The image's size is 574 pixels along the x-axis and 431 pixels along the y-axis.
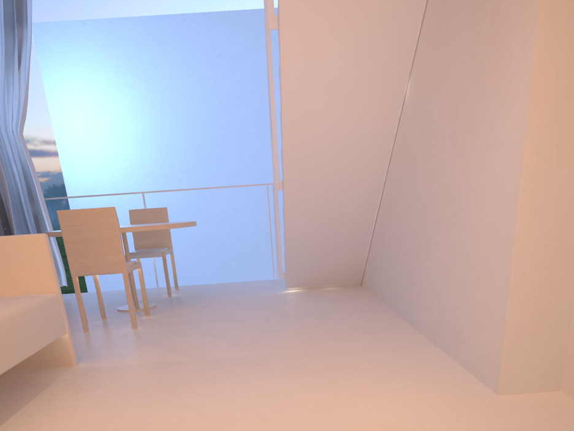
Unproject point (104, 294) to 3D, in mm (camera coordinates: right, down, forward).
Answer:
(-987, 400, 2780)

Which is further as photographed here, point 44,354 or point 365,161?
point 365,161

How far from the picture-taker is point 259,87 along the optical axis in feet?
29.5

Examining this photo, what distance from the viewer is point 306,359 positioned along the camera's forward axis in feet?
4.22

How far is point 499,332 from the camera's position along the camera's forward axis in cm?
97

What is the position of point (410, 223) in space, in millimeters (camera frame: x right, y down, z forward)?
(375, 24, 1635)

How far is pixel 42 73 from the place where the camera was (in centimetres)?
887

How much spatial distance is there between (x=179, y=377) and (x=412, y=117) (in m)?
0.99

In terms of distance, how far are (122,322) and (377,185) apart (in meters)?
1.08

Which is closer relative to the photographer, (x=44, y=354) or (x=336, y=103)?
(x=44, y=354)

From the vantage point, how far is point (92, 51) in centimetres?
889

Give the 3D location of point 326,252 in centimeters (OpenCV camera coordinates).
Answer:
(17, 15, 228)

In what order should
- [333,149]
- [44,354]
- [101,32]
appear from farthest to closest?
[101,32], [333,149], [44,354]

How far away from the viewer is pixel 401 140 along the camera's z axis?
5.80 feet

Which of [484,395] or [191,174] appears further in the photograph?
[191,174]

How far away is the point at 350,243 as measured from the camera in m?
2.25

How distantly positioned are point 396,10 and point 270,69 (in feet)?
2.00

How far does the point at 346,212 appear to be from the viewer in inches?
82.6

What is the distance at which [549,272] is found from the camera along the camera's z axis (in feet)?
3.10

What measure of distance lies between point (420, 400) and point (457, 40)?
0.78 meters

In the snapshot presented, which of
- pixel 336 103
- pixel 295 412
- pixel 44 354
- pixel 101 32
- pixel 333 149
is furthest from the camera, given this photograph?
pixel 101 32

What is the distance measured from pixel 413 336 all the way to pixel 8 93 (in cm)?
227

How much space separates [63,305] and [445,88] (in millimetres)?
1084
